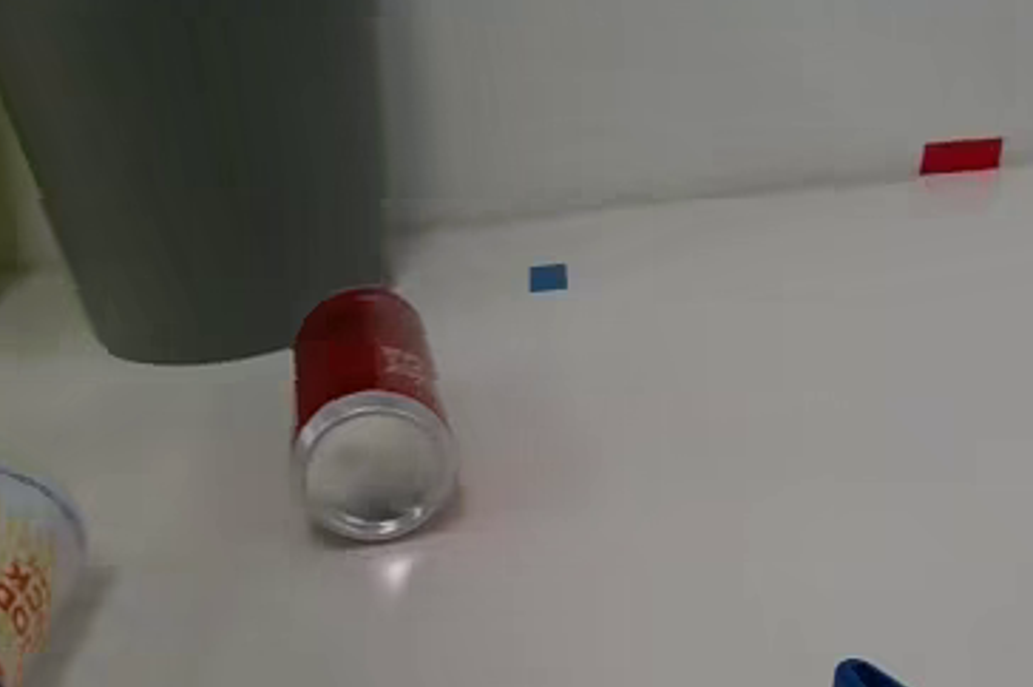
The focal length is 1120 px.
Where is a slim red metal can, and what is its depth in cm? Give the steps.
Location: (373, 410)
Endpoints: (292, 426), (441, 407)
Size in pixels = √((441 - 292)² + (426 - 407)²) = 150 px
Real size ≈ 4.7 cm
Depth = focal length · real size / size in pixels = 1120 · 4.7 / 150 = 35.1 cm
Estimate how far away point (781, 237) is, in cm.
57.6
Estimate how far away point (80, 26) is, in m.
0.448
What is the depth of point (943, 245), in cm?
53.9
